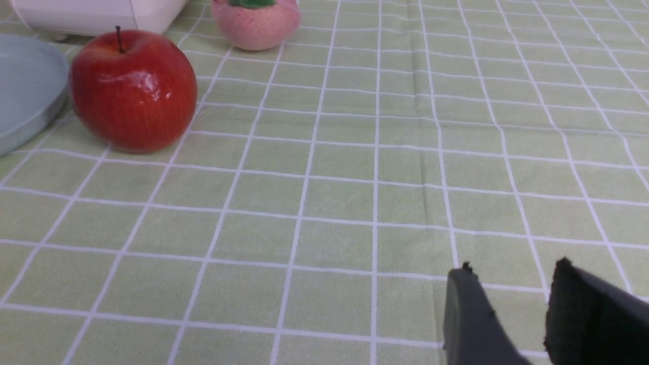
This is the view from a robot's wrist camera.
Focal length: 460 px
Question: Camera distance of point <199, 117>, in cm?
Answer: Approximately 36.2cm.

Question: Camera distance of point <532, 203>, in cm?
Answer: Approximately 30.7cm.

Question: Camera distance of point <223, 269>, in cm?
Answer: Approximately 25.8cm.

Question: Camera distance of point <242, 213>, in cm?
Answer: Approximately 28.9cm.

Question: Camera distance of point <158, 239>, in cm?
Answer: Approximately 27.2cm.

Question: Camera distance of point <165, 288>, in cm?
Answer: Approximately 24.8cm.

